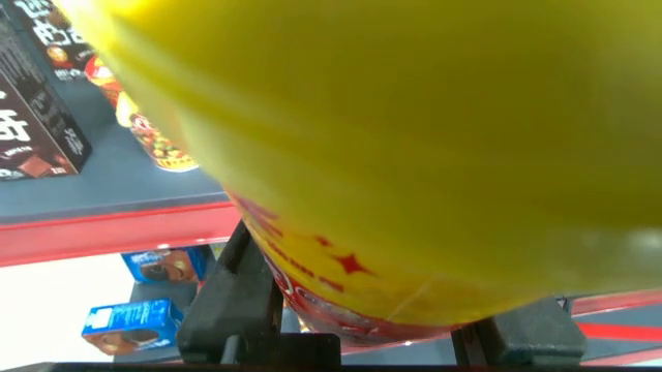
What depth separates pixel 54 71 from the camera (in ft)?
1.436

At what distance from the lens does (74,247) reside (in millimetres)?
315

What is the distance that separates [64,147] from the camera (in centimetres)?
32.0

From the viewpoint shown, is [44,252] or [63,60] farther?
[63,60]

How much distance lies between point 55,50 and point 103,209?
25.6 cm

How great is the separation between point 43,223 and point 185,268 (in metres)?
0.364

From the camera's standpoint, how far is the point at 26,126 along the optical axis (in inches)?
11.46

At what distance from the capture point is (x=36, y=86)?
0.953 ft

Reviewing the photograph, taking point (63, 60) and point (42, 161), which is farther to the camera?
point (63, 60)

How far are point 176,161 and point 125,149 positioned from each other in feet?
0.251

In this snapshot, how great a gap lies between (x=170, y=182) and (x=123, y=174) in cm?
5.1

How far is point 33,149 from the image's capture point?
0.308m

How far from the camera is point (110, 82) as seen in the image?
0.260 m

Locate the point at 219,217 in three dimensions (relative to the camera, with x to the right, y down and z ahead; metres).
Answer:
(-0.107, 0.026, 0.322)

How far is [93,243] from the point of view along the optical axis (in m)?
0.316

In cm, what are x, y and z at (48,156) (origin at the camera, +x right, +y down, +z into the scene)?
(-26.7, -3.1, 31.7)
